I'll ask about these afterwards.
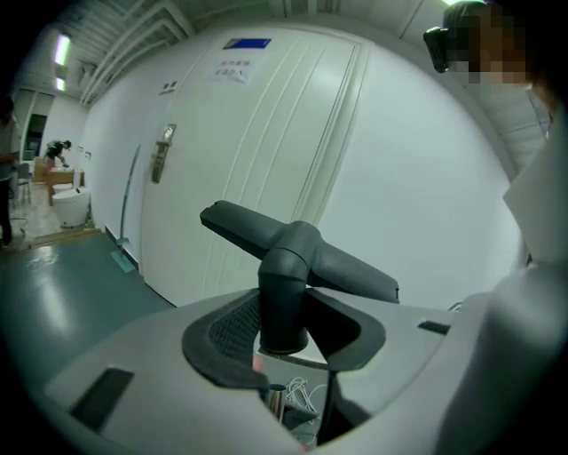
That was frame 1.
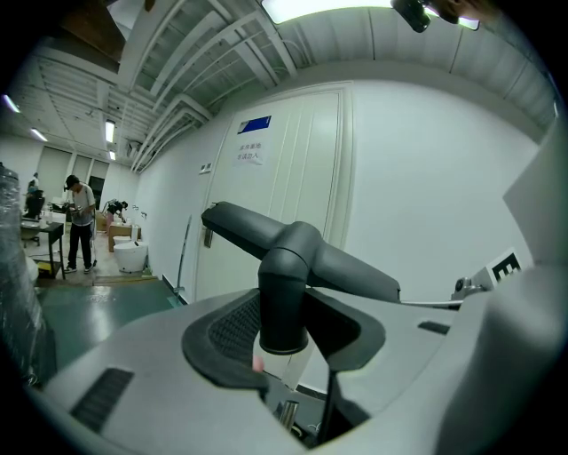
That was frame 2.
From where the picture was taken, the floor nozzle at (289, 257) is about 10 centimetres away.
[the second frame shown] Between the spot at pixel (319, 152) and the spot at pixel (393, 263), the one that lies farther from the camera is the spot at pixel (319, 152).
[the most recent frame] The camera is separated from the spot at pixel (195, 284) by 101 centimetres.
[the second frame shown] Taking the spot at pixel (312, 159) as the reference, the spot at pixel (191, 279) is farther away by 39 centimetres.
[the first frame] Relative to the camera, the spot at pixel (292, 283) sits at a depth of 9 centimetres.
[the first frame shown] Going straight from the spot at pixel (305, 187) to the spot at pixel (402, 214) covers 46 centimetres.
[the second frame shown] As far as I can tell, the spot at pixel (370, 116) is 57 centimetres from the camera.
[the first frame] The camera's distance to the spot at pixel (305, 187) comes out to 53 centimetres.
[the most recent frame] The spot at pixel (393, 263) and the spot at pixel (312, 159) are 66 centimetres apart.
